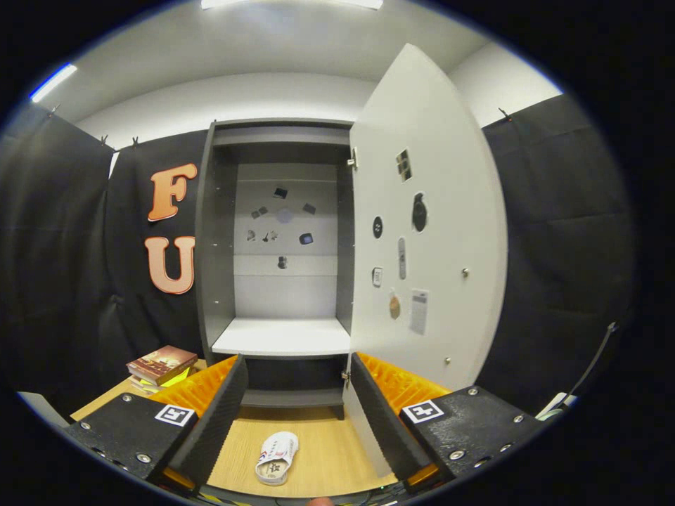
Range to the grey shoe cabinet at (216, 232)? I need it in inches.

19.8 in

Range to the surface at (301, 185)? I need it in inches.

29.3 in

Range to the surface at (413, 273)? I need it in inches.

10.5 in

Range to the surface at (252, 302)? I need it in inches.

27.0 in

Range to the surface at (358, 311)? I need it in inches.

17.2 in

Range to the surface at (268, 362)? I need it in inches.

25.3 in

